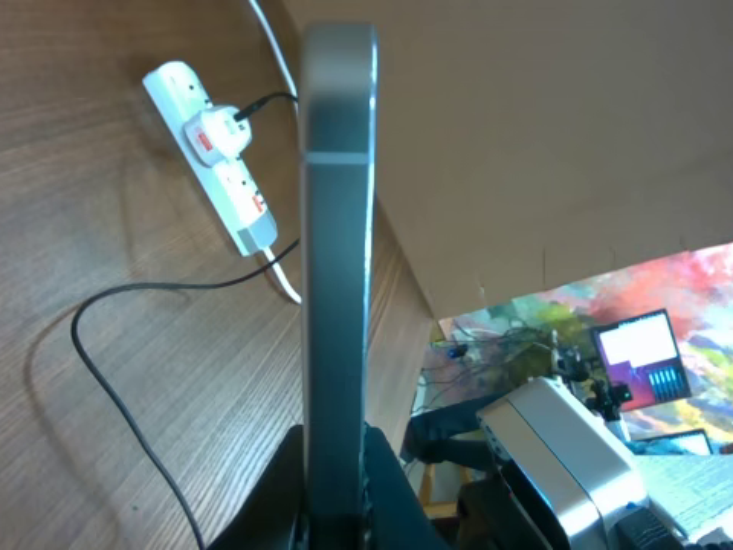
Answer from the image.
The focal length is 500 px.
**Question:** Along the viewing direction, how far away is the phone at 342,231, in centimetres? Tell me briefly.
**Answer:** The phone at 342,231 sits about 5.7 cm away.

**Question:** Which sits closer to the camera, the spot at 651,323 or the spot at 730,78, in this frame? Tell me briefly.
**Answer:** The spot at 730,78, I think.

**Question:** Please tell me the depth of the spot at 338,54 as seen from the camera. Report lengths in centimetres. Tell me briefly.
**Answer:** Approximately 5.3 cm.

